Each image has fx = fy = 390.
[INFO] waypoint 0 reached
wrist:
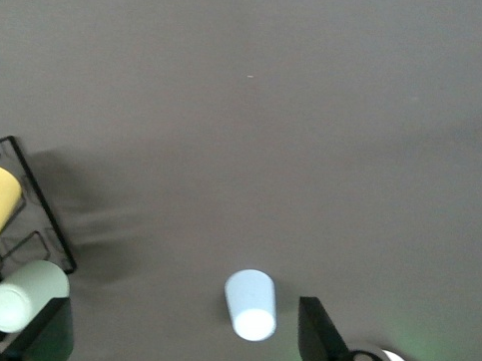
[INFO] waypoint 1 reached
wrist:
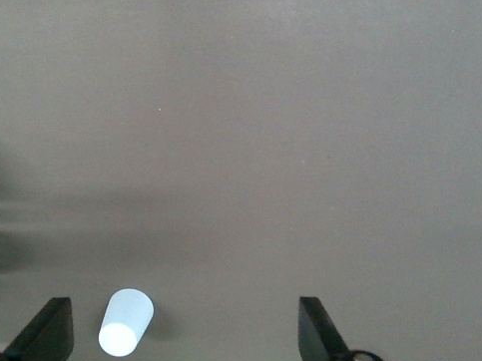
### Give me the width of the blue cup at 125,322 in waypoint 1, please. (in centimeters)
6.9 centimeters

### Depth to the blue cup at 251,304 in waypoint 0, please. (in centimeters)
54.4 centimeters

